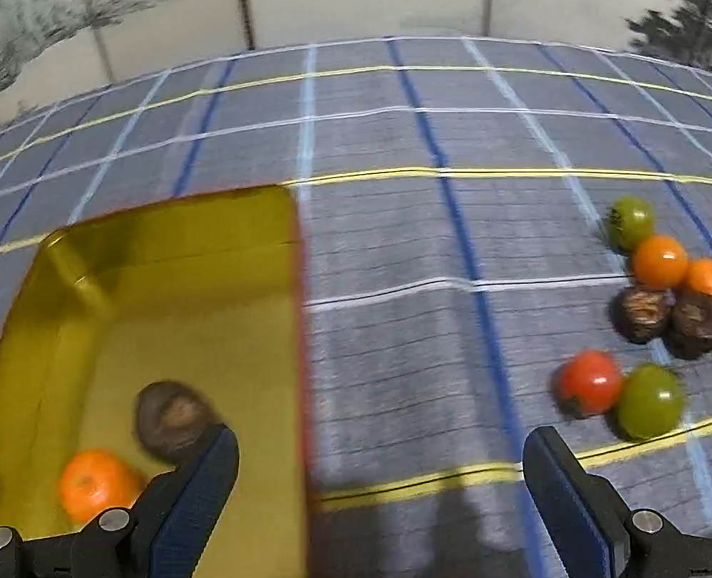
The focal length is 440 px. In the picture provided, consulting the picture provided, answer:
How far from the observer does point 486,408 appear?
19.6 centimetres

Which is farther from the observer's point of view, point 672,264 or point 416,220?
point 416,220

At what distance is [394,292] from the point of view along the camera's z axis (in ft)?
0.815

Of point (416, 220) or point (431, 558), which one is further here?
point (416, 220)

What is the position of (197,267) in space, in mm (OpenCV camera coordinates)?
(-102, -14, 271)

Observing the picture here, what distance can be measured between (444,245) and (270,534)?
0.192m

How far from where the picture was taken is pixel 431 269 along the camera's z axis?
9.97 inches

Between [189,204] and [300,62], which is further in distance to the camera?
[300,62]

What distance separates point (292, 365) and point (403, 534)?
0.333ft

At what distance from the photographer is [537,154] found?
333mm

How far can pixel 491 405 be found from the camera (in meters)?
0.198

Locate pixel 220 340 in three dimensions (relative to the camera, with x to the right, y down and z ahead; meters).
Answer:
(-0.076, 0.028, 0.236)

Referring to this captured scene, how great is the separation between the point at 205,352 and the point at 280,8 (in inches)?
31.60

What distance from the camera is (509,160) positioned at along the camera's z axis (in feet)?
1.077

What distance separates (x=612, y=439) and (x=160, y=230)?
0.284 meters

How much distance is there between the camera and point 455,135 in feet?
1.163

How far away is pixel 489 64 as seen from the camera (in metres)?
0.464

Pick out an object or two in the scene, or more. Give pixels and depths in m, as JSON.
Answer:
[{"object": "dark brown fruit", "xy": [174, 418], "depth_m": 0.179}, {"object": "orange fruit", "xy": [95, 486], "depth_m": 0.154}, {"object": "gold-lined tin box", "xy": [206, 228], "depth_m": 0.261}]
